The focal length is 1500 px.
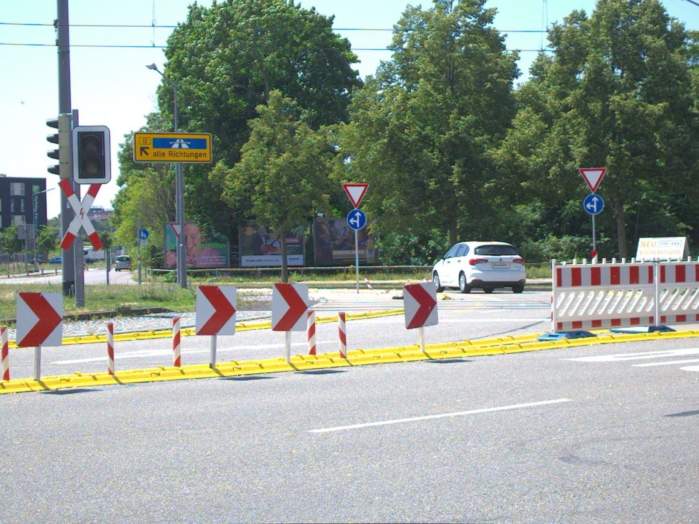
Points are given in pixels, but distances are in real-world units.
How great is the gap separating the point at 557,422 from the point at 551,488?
2861mm

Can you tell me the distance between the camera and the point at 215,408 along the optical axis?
1245 cm

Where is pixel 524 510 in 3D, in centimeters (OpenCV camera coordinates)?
(95, 134, 812)

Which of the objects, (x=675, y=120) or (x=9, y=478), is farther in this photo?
(x=675, y=120)

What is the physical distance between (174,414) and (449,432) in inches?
94.0

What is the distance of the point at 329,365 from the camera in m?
16.3

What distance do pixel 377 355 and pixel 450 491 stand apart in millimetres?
8460

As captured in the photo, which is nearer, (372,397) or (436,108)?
(372,397)

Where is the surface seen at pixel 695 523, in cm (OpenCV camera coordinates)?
(178, 133, 767)

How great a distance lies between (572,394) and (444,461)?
13.8 ft

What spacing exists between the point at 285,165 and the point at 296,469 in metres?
58.6

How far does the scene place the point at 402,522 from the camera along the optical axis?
7.71m

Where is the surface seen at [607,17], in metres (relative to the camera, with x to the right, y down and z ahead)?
(10.23, -9.66, 59.30)

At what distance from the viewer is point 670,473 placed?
9.12 metres

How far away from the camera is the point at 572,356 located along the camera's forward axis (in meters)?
17.4

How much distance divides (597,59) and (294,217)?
18.2 m

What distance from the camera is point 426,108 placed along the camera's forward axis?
62064 millimetres

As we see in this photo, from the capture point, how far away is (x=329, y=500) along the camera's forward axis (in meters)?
8.33

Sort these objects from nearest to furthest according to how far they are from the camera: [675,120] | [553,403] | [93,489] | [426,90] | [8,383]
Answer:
[93,489] < [553,403] < [8,383] < [675,120] < [426,90]

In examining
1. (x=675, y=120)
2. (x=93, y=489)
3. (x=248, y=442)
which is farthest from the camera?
(x=675, y=120)

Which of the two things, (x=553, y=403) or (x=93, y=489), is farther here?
(x=553, y=403)

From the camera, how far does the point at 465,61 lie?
62.0 m

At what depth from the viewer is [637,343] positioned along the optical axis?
19445 mm
